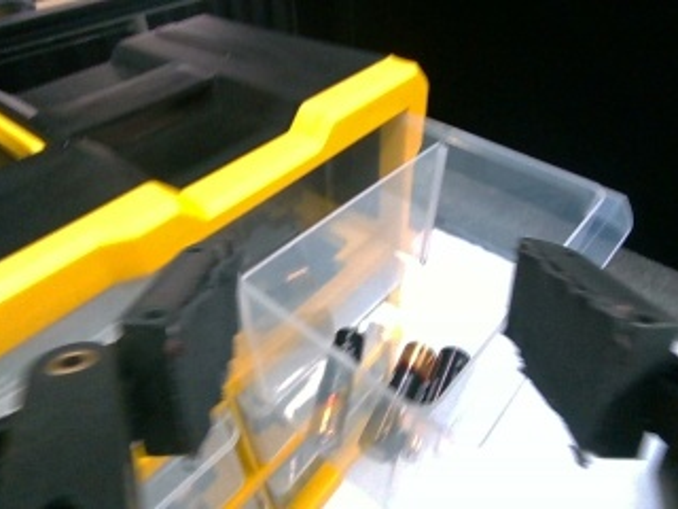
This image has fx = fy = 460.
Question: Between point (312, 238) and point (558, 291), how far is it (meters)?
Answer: 0.088

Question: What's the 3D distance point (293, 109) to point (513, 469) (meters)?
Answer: 0.348

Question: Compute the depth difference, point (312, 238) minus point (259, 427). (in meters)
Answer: -0.083

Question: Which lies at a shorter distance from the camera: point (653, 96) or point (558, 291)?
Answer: point (558, 291)

